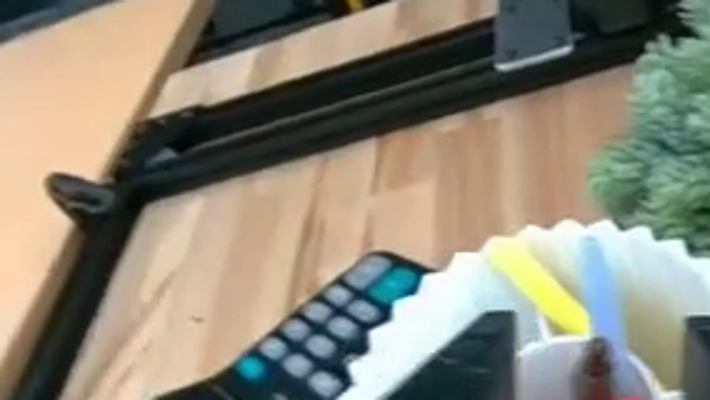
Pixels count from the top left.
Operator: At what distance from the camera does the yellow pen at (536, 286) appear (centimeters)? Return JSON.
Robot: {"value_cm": 24.1}
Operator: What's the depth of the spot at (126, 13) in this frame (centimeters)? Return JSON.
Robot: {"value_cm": 99.1}
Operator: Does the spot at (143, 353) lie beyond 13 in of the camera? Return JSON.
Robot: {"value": true}
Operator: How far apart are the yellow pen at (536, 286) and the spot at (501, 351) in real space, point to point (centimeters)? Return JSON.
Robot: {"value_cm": 15.7}
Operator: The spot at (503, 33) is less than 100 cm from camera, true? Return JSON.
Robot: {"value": true}
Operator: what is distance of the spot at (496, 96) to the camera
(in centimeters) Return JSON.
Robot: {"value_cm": 51.9}
